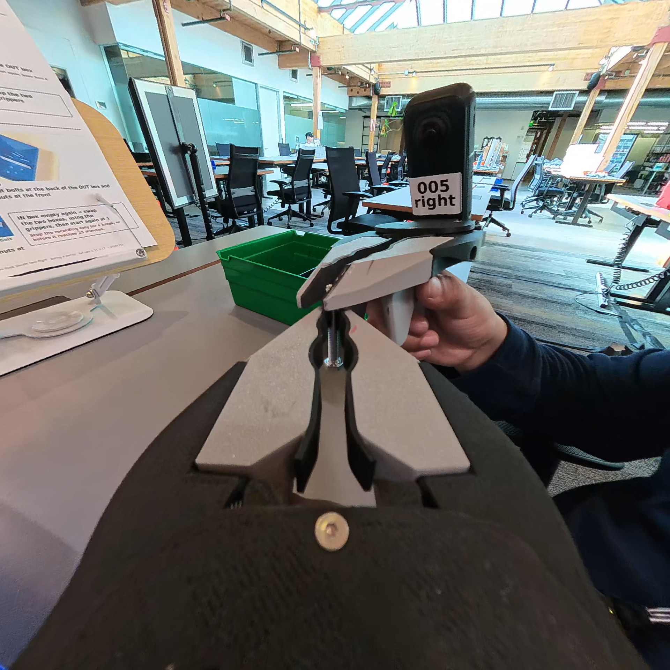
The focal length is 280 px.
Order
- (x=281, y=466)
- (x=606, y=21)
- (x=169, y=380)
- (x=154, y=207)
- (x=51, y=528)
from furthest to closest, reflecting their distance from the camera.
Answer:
(x=606, y=21)
(x=154, y=207)
(x=169, y=380)
(x=51, y=528)
(x=281, y=466)

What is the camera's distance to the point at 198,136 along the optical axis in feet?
3.103

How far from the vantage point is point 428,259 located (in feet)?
0.471

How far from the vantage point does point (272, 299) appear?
46.9 centimetres

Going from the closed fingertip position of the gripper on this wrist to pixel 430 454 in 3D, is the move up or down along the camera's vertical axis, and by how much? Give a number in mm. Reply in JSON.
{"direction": "down", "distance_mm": 43}

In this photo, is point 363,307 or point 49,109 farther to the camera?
point 49,109

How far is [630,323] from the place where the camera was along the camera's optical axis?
80.92 inches

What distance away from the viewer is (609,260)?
3.354m

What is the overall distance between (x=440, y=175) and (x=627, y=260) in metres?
4.673

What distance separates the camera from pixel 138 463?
64 millimetres

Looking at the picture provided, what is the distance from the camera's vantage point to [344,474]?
267 millimetres

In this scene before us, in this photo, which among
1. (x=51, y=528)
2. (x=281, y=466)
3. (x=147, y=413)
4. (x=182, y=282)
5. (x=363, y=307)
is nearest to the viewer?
(x=281, y=466)

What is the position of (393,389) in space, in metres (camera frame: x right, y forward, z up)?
(0.018, 0.085, -0.017)

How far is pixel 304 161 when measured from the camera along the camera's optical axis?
3733 mm

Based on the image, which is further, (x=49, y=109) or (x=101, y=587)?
(x=49, y=109)

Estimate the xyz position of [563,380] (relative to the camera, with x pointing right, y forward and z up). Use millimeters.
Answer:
(260, 320, -52)

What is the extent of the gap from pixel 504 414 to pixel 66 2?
8.042 m

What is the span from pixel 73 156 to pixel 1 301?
0.217 meters

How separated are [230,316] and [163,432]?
1.501 feet

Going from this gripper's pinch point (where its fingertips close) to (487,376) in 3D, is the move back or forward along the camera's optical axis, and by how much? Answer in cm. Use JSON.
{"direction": "forward", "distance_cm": 13.1}

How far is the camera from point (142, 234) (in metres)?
0.427

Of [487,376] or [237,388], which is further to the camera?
[487,376]

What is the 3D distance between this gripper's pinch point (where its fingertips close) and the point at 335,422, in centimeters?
19.9

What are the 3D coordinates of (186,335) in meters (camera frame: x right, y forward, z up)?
(-0.236, 0.447, 0.000)

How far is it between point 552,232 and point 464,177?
559.5 centimetres

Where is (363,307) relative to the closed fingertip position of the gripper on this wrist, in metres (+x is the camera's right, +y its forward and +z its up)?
(0.019, 0.037, 0.004)

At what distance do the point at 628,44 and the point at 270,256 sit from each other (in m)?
7.651
